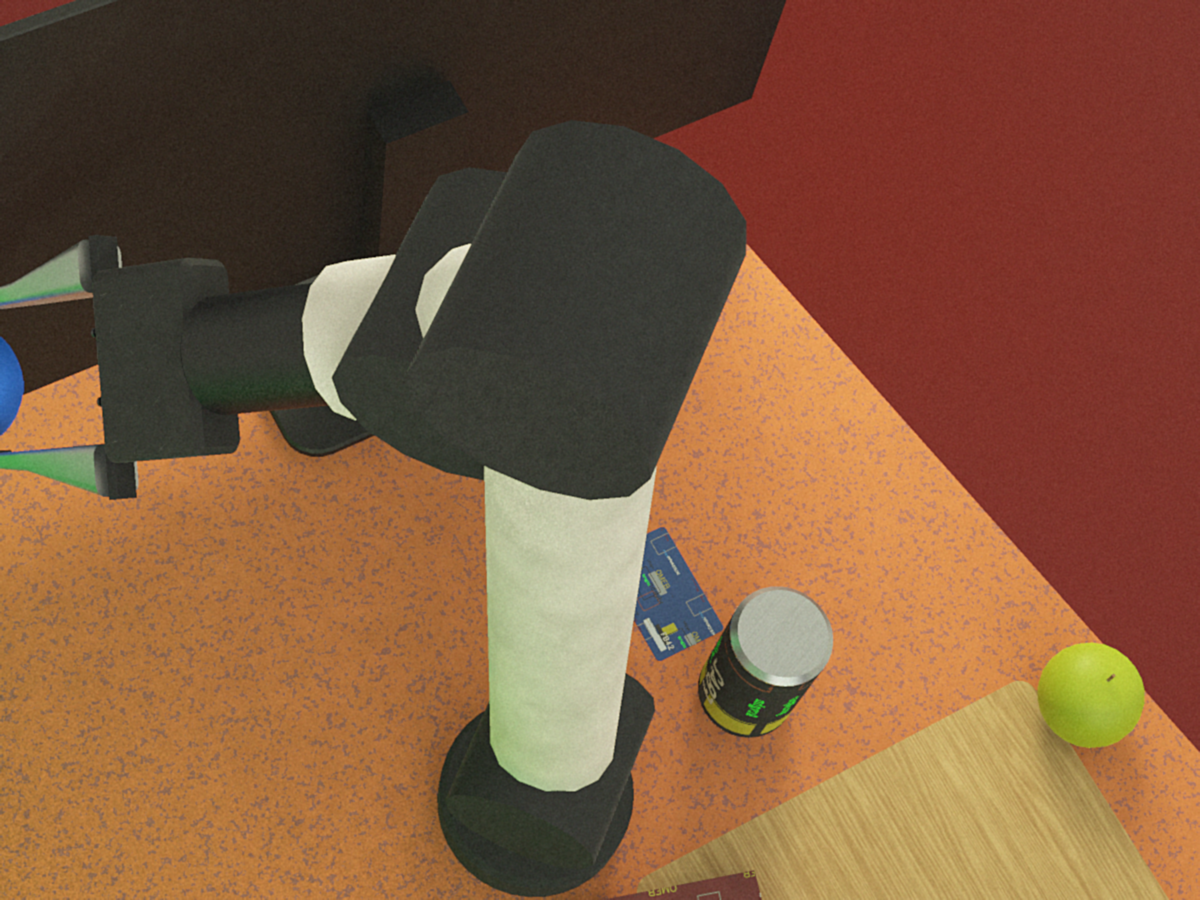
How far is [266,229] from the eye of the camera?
1236 mm

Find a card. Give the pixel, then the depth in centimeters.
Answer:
[671, 600], 137.1 centimeters

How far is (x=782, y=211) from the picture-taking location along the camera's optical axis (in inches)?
97.01

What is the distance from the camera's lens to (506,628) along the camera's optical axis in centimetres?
95.0

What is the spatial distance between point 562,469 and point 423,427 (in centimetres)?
16.0

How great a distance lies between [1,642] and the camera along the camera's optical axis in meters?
1.296

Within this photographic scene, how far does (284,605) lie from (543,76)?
392 millimetres

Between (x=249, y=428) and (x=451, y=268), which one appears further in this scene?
(x=249, y=428)

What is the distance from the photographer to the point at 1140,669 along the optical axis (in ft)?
7.448

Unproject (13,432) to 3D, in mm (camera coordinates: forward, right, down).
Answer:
(1358, -402, -12)

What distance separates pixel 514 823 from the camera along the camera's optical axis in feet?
3.814

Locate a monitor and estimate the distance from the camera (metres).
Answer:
[311,129], 1.162 metres

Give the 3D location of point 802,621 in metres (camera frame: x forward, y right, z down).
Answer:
(1.247, 0.127, 0.108)

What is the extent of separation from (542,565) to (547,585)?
0.020m

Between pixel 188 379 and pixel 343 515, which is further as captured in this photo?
pixel 343 515

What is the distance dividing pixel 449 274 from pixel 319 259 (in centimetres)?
52.2

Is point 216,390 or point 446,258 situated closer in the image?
point 446,258

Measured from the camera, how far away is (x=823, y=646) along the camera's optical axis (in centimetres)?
124.2

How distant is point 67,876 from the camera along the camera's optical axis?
1240 mm
